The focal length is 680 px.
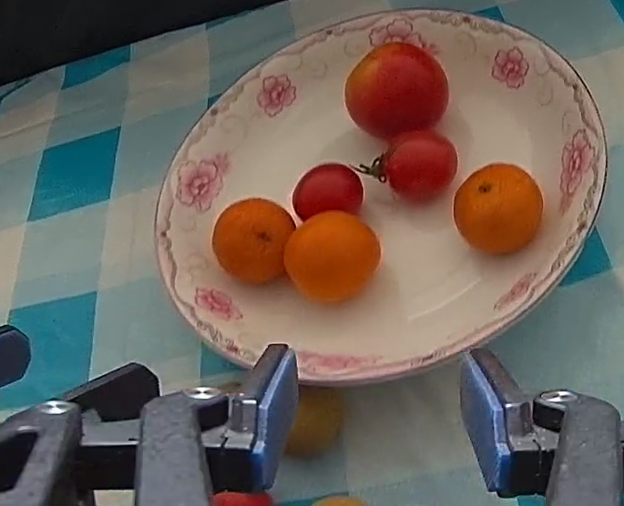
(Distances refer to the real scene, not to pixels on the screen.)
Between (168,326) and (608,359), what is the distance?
0.181 metres

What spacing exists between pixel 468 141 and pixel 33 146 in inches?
10.70

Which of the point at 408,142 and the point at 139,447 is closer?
the point at 139,447

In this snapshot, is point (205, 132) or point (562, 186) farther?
point (205, 132)

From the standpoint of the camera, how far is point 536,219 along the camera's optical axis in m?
0.231

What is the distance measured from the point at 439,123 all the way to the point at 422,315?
0.306 feet

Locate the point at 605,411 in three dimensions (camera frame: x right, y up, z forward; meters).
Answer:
(0.042, -0.024, 0.090)

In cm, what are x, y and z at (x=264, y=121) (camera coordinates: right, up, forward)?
(-2.3, 6.2, 31.7)

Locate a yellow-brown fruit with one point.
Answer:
(312, 419)

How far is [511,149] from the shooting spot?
0.269 m

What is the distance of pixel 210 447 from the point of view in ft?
0.318

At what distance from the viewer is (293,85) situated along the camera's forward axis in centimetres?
31.9

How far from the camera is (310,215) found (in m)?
0.268

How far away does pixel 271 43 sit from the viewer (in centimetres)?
37.7

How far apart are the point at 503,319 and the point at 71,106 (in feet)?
1.050

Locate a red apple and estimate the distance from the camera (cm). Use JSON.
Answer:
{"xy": [396, 86], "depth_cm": 26.9}

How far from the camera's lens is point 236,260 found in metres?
0.263

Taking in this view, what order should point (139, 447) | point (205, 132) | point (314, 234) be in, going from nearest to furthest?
1. point (139, 447)
2. point (314, 234)
3. point (205, 132)

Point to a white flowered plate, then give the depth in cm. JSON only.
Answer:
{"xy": [187, 247], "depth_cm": 28.1}

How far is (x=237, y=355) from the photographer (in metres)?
0.232
